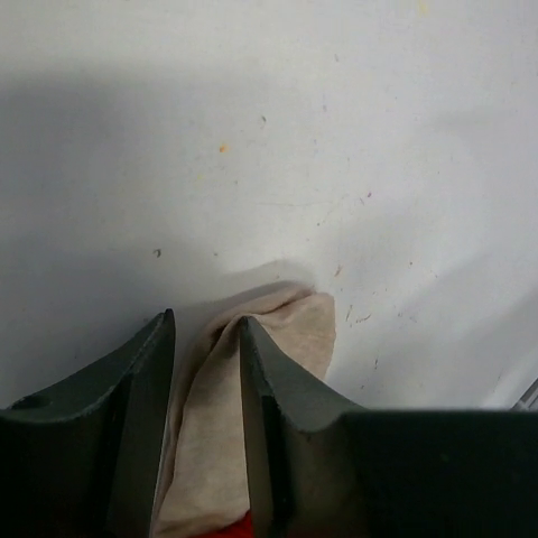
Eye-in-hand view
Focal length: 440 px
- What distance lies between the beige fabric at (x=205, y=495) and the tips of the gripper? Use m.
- 0.079 m
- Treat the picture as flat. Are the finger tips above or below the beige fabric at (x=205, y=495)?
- above
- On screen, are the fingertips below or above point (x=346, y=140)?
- below
